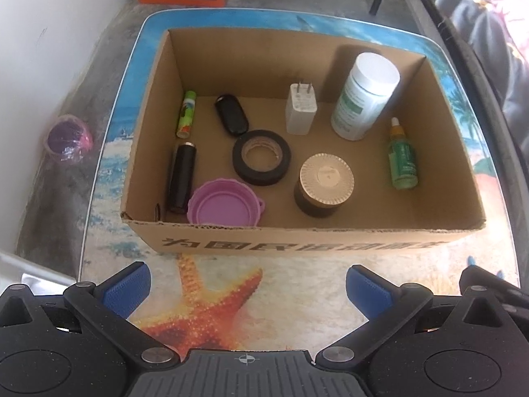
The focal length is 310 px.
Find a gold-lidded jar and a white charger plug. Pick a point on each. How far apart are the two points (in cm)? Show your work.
Gold-lidded jar: at (324, 182), depth ~ 29.1 cm
White charger plug: at (301, 109), depth ~ 32.0 cm
Difference in the image plane ~ 8.2 cm
Depth difference = 32.0 - 29.1 = 2.9 cm
Straight-line distance = sqrt(difference in the image plane**2 + depth difference**2) = sqrt(8.2**2 + 2.9**2) = 8.7 cm
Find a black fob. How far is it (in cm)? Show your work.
Location: (231, 115)
Opposite edges: (220, 120), (243, 110)
Apparent size = sqrt((243 - 220)**2 + (120 - 110)**2) = 25 px
Real size ~ 3.0 cm
Distance from the camera = focal length * real size / apparent size = 310 * 3.0 / 25 = 37.2 cm
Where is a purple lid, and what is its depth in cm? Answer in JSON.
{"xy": [224, 207], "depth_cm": 31.5}
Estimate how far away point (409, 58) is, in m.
0.299
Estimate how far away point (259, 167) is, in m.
0.340
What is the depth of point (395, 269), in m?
0.304
